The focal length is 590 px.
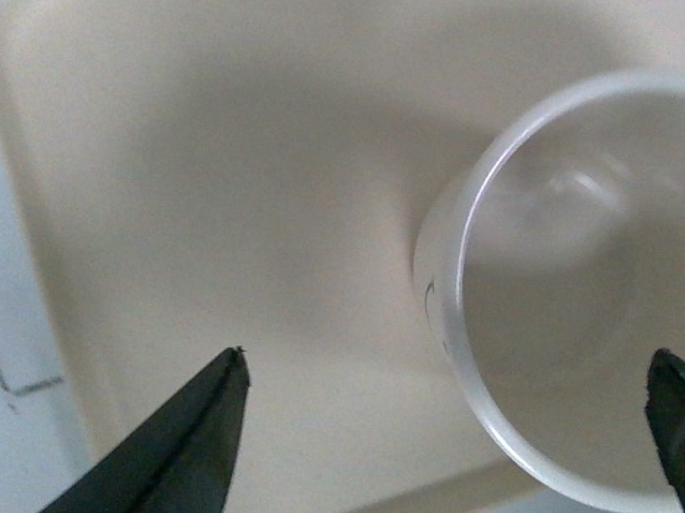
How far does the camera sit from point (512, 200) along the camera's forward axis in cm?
20.1

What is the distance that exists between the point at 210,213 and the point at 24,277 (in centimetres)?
6.6

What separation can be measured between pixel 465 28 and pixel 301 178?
0.264 feet

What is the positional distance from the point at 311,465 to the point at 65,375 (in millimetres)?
88

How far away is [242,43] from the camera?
20.5 centimetres

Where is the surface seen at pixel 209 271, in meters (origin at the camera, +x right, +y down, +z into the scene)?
(-0.045, 0.005, 0.205)

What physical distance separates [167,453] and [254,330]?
12.9 centimetres

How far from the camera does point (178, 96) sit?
205 millimetres

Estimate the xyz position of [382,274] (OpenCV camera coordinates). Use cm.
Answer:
(1.4, 0.6, 20.5)

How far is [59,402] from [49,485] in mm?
28

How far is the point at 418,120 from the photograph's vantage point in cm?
20.5

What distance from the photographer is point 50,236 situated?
0.204 m

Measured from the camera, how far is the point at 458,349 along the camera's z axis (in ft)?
0.405

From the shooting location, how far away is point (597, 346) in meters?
0.200

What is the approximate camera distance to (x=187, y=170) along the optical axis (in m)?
0.205

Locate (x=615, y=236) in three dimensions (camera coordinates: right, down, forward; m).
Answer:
(0.097, -0.007, 0.201)

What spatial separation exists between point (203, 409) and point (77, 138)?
153 millimetres

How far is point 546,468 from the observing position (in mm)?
119
